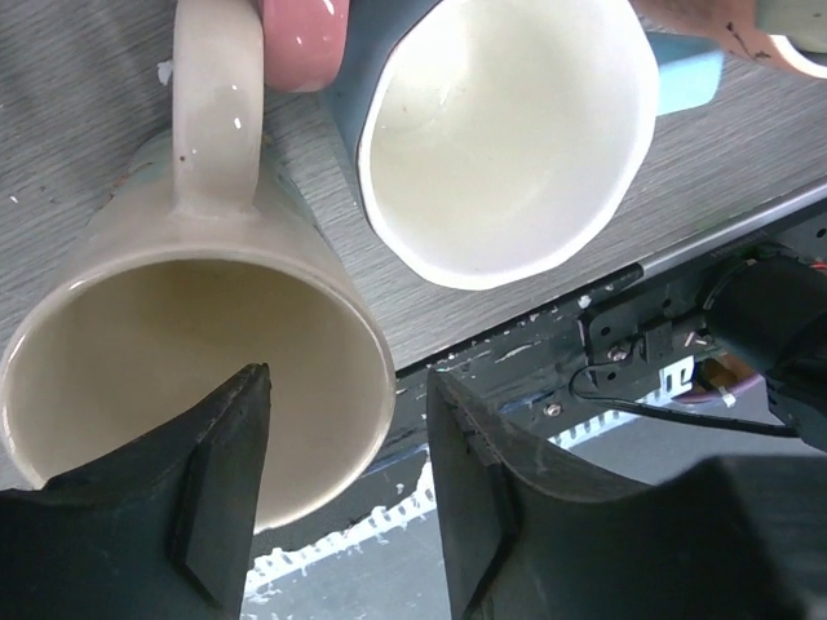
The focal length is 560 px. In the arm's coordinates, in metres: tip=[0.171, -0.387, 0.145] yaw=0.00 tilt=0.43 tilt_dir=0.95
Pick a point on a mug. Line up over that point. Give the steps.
Mug: at (106, 335)
Where the gripper would land: (341, 369)
Error right in the image ≈ -0.064 m
Error up in the image ≈ 0.001 m
Image right, in the arm's axes = (cos(yaw), sin(yaw)) = (cos(0.00), sin(0.00)) = (1.000, 0.000)
Image up, in the arm's axes = (-sin(yaw), cos(yaw)) = (0.000, 1.000)
Move = error right × image right + error up × image up = -0.064 × (1.000, 0.000) + 0.001 × (0.000, 1.000) = (-0.064, 0.001) m
Target = tip + move = (0.171, -0.387) + (-0.064, 0.001) = (0.107, -0.386) m
Length of the move = √((-0.064)² + 0.001²) = 0.064 m
Lined up to begin with (within 0.02 m)? 0.064 ≥ 0.02, so no
